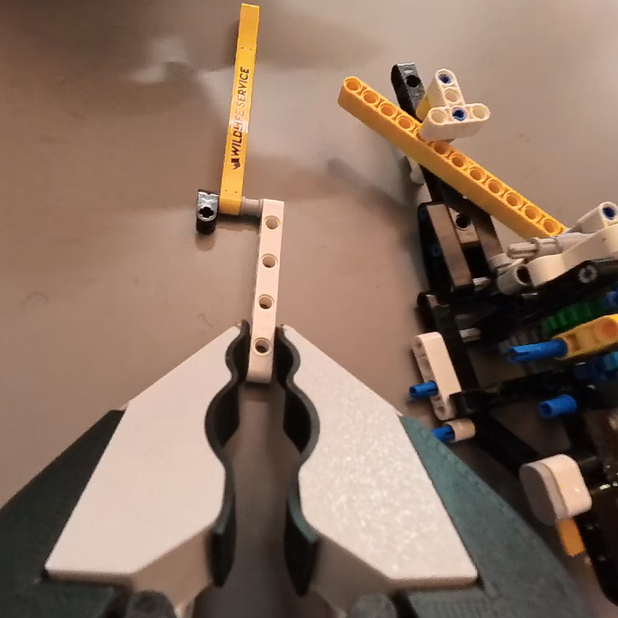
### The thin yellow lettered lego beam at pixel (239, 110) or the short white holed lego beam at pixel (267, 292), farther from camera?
The thin yellow lettered lego beam.

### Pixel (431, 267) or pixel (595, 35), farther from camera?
Pixel (595, 35).

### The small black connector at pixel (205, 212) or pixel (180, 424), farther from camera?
The small black connector at pixel (205, 212).

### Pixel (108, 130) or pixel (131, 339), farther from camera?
Pixel (108, 130).

